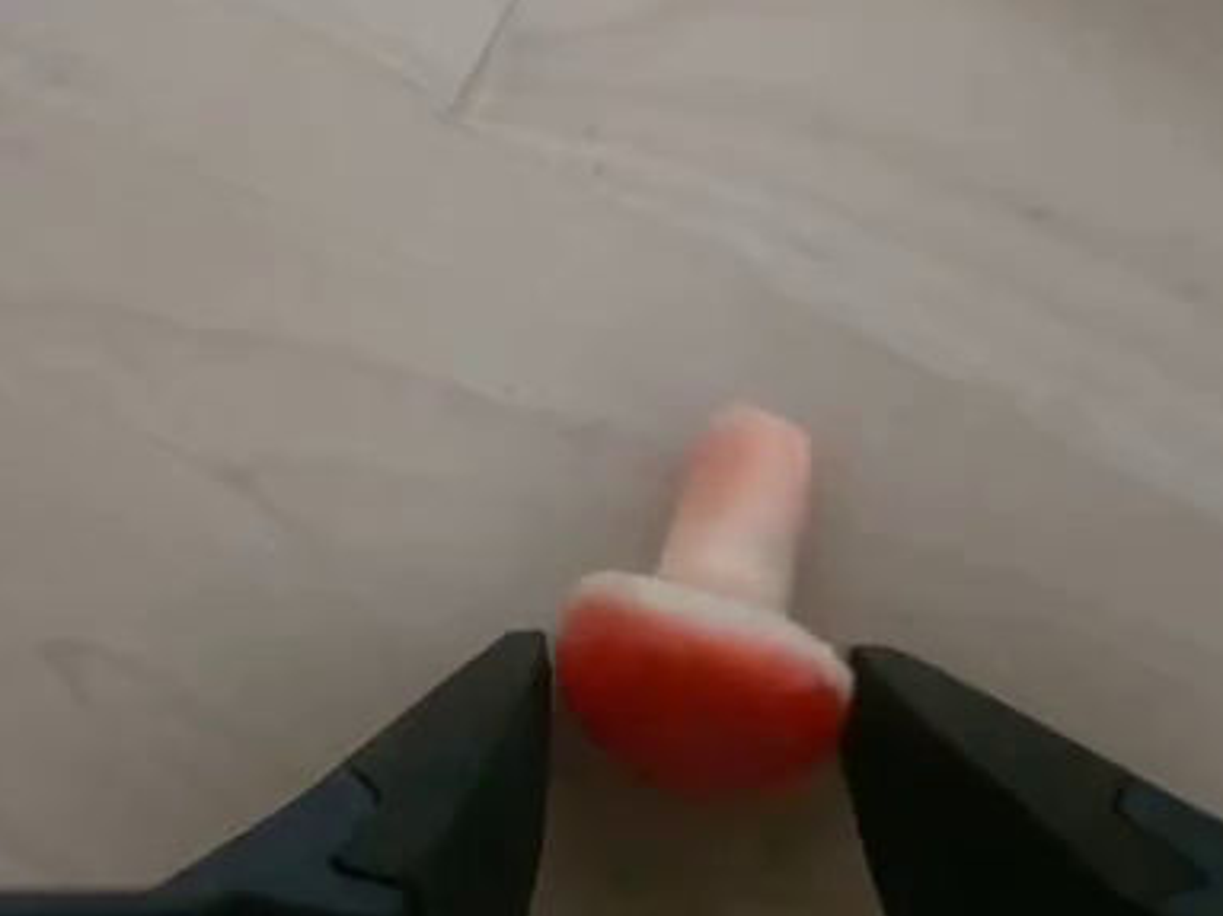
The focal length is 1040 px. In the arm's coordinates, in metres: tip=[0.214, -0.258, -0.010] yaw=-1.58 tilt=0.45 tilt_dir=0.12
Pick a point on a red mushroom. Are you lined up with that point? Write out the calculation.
Red mushroom: pixel (700, 652)
Where the gripper would land: (715, 673)
Offset right in the picture ≈ -0.002 m
Offset up in the picture ≈ 0.003 m
Picture right, in the arm's axes = (cos(yaw), sin(yaw)) = (cos(-1.58), sin(-1.58)) = (-0.009, -1.000)
Picture up, in the arm's axes = (-sin(yaw), cos(yaw)) = (1.000, -0.009)
Move = offset right × picture right + offset up × picture up = -0.002 × (-0.009, -1.000) + 0.003 × (1.000, -0.009) = (0.003, 0.002) m
Goal = tip + move = (0.214, -0.258) + (0.003, 0.002) = (0.217, -0.256) m
Distance to move = √(0.003² + 0.002²) = 0.004 m
Lined up (within 0.02 m)? 0.004 < 0.02, so yes
